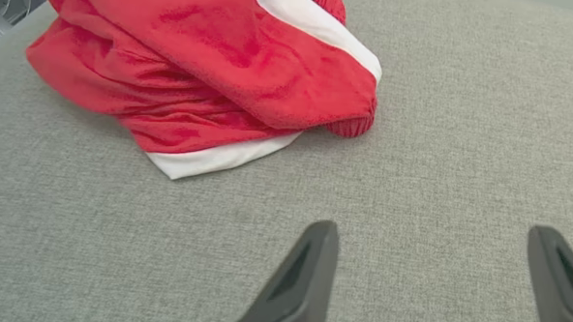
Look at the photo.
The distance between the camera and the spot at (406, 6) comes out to 38.7 cm.
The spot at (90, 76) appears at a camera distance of 26.3 cm.
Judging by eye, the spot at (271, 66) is 25.5 cm from the camera.
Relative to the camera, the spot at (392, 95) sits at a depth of 29.6 cm.
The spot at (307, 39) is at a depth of 26.5 cm.
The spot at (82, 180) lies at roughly 25.9 cm from the camera.
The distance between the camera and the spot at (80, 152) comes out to 27.4 cm.
